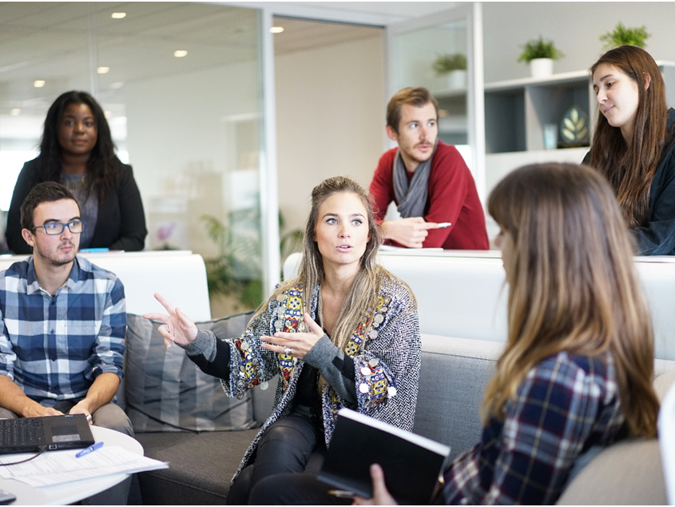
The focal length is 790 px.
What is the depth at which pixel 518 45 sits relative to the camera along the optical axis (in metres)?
5.86

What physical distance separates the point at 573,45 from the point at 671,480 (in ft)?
15.9

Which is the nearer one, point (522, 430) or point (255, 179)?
point (522, 430)

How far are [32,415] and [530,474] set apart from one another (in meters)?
1.57

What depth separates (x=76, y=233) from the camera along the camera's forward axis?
8.29ft

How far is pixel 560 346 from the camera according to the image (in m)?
1.26

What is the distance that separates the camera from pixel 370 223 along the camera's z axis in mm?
2283

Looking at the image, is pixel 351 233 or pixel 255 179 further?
pixel 255 179

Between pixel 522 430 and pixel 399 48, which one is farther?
pixel 399 48

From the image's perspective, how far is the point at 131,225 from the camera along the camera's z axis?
138 inches

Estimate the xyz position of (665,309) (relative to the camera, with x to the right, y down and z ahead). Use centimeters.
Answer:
(81, 14, 197)

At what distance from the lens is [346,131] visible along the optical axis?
23.1ft

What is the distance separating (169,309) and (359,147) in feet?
16.6

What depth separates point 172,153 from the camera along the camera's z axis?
16.2 feet

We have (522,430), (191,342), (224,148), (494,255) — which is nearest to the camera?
(522,430)

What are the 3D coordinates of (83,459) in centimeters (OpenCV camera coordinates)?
(-54, 44, 167)

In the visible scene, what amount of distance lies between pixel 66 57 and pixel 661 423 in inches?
166

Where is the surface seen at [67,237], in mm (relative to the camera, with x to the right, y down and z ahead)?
(-859, -50, 2506)

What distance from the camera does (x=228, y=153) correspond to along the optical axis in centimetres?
512

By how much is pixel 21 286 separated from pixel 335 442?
1.48 m

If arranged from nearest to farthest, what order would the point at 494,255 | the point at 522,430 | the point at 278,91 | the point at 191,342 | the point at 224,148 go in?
the point at 522,430 → the point at 191,342 → the point at 494,255 → the point at 224,148 → the point at 278,91

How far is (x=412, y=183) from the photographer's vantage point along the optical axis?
3057 mm

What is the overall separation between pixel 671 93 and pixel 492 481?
148 inches
